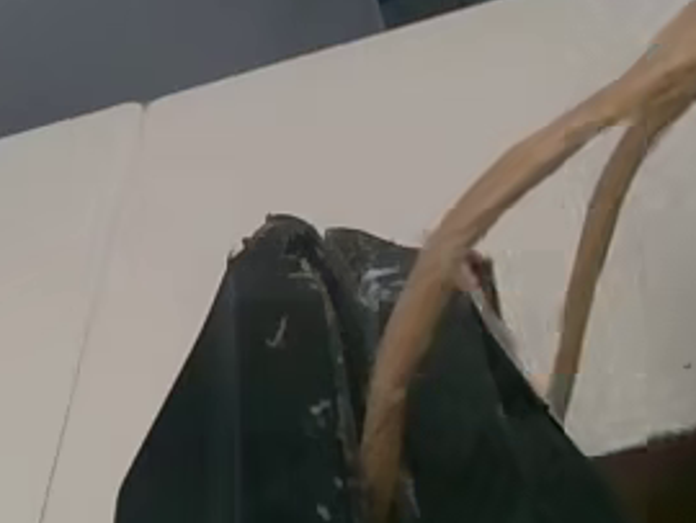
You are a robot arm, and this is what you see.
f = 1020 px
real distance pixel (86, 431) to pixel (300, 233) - 13.1 inches
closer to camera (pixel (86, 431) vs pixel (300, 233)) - Pixel (300, 233)
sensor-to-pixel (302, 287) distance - 3.1 inches
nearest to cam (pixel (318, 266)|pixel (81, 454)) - Pixel (318, 266)
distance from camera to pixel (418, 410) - 2.6 inches
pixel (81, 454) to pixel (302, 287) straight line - 13.2 inches
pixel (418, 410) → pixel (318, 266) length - 0.7 inches
